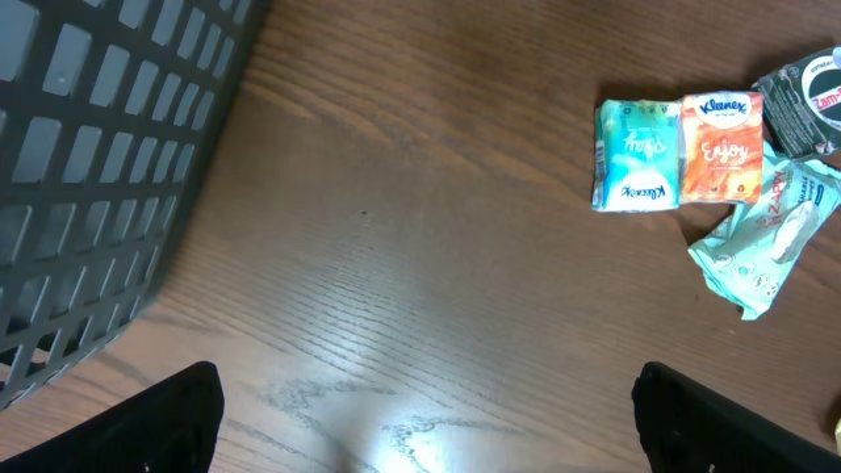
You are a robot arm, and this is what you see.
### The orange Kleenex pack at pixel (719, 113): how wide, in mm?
About 52 millimeters across.

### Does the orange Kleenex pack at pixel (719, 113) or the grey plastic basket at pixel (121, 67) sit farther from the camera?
The orange Kleenex pack, I'd say.

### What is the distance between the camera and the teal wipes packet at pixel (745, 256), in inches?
It's about 11.1 inches away.

